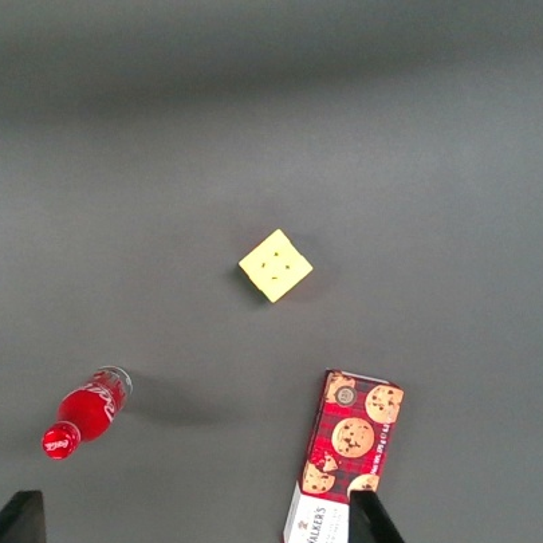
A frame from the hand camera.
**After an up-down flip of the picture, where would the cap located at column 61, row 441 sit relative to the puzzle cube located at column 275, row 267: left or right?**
Left

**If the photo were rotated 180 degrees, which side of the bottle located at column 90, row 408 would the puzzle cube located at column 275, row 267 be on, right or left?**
Left

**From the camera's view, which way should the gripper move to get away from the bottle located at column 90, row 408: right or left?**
Right

